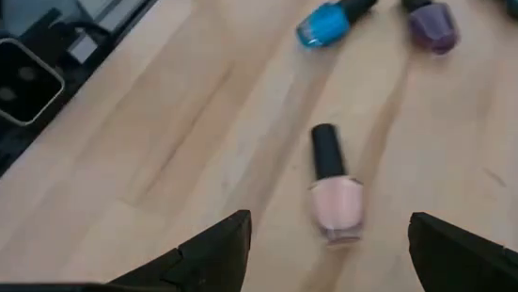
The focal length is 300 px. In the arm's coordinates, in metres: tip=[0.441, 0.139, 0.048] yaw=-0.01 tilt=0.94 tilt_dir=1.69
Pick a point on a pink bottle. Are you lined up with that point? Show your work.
Pink bottle: pixel (335, 191)
Where the gripper would land if lowered vertically: (335, 255)
Offset right in the image: about 0.003 m
Offset up in the image: about 0.025 m
Image right, in the arm's axes = (cos(yaw), sin(yaw)) = (cos(-0.01), sin(-0.01)) = (1.000, -0.010)
Image up, in the arm's axes = (-sin(yaw), cos(yaw)) = (0.010, 1.000)
Move = offset right * image right + offset up * image up = 0.003 * (1.000, -0.010) + 0.025 * (0.010, 1.000) = (0.003, 0.025) m
Target = tip + move = (0.441, 0.139) + (0.003, 0.025) = (0.444, 0.164) m
Length of the move = sqrt(0.003^2 + 0.025^2) = 0.025 m
Lined up (within 0.02 m)? 0.025 >= 0.02, so no
